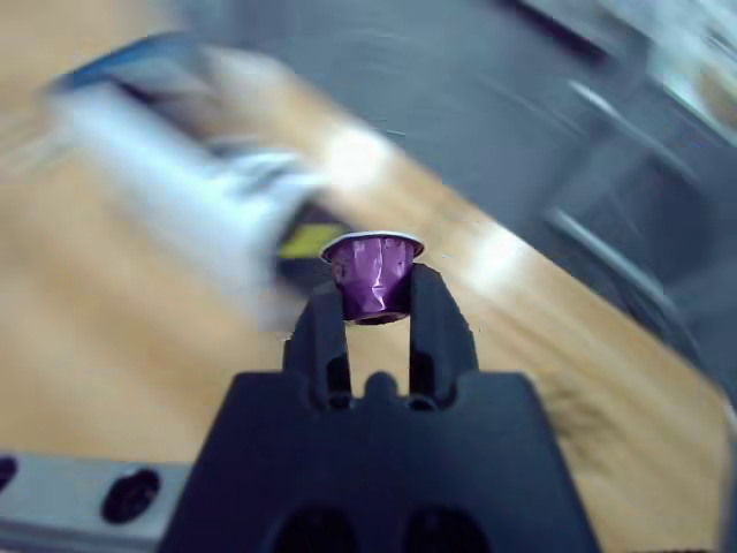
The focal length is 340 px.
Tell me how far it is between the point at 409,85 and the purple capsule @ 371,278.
~2.26 meters
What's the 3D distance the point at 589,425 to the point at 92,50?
About 1.02 meters, straight-line.
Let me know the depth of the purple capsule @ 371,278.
0.11 meters, roughly.
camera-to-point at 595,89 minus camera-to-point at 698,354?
By about 0.86 meters.
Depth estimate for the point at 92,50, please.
The depth is 0.58 meters.
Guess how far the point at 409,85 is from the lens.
2.01 meters from the camera.
